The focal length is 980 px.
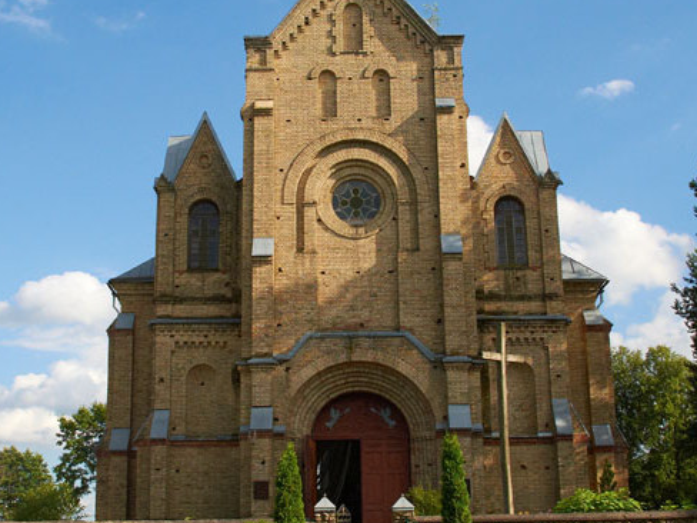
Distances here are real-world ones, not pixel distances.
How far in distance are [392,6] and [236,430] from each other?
1350 cm

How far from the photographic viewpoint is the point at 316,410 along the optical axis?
87.5ft

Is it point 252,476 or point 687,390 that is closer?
point 252,476

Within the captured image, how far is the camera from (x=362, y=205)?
28.5 m

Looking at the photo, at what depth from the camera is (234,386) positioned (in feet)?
92.4

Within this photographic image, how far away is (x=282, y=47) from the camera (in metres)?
29.3

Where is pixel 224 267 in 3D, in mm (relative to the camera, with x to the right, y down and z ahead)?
(-3736, 187, 29590)

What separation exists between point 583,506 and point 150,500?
12166 millimetres

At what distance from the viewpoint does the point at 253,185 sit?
27.9 meters

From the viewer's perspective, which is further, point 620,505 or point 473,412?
point 473,412

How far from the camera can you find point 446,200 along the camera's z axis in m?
27.8

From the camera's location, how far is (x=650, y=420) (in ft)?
174

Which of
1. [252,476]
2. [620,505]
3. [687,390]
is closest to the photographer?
[620,505]

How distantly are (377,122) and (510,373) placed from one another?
8.42 meters

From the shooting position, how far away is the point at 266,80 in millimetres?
28868

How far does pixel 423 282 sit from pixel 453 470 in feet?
28.3

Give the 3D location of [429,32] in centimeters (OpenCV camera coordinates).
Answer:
(244, -696, 2934)

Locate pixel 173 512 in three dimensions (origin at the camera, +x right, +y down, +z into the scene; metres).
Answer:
(-4.88, 6.98, 27.55)

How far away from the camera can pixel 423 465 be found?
26.2 meters

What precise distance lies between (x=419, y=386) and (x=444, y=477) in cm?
697

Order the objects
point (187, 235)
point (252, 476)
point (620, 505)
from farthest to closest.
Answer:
point (187, 235), point (252, 476), point (620, 505)

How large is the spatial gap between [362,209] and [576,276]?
26.7 ft

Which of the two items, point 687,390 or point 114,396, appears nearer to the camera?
point 114,396
